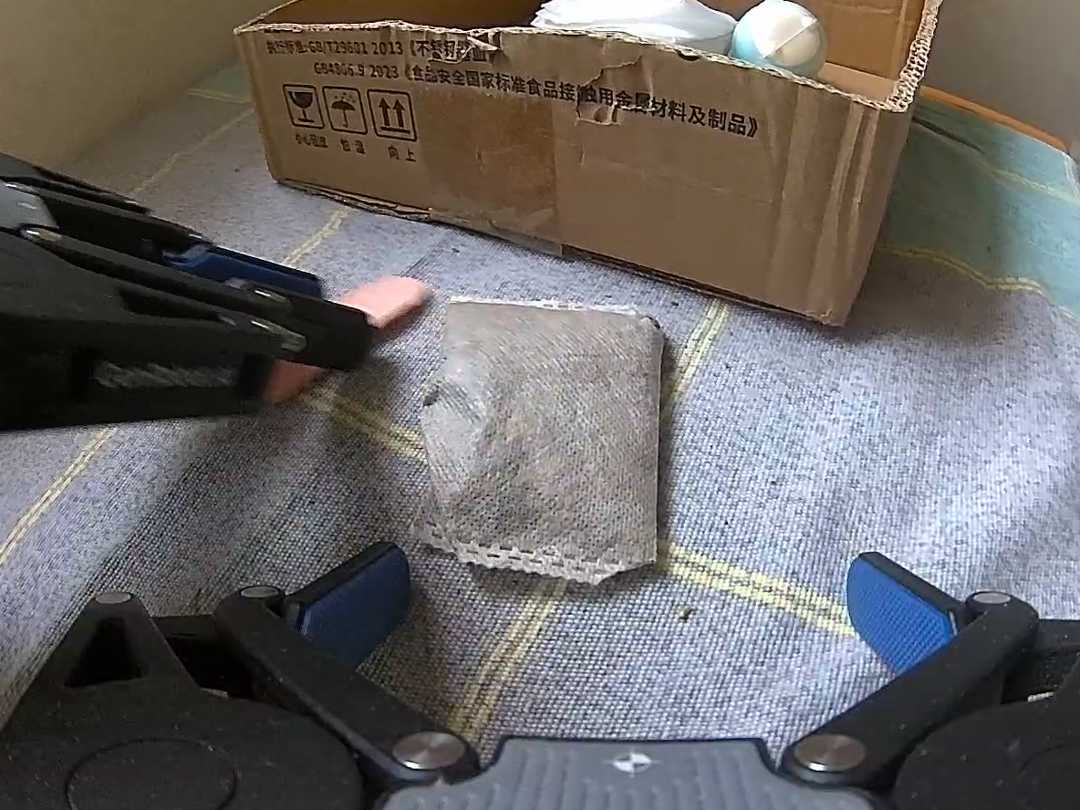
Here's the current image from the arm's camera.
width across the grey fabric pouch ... 59 millimetres.
